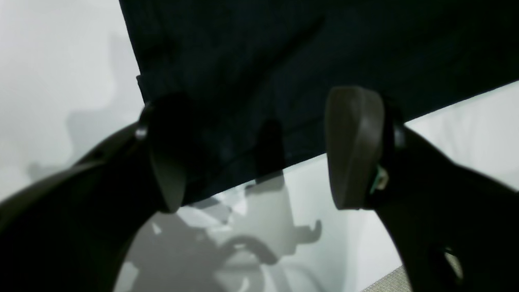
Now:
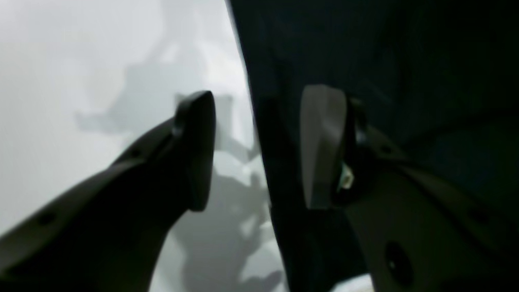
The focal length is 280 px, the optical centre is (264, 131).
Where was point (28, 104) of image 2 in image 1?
out of view
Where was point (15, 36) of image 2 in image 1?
out of view
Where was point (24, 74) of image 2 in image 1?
out of view
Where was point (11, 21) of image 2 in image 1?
out of view
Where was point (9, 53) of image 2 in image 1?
out of view
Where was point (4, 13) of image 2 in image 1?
out of view
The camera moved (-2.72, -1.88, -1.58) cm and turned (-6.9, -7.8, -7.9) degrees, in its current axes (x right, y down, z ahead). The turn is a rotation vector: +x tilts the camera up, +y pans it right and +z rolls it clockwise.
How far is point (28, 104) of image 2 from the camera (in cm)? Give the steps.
In image 1: out of view, so can't triangulate
Depth ≈ 20.5 cm
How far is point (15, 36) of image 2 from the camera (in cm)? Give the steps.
In image 1: out of view, so can't triangulate
Depth ≈ 19.6 cm
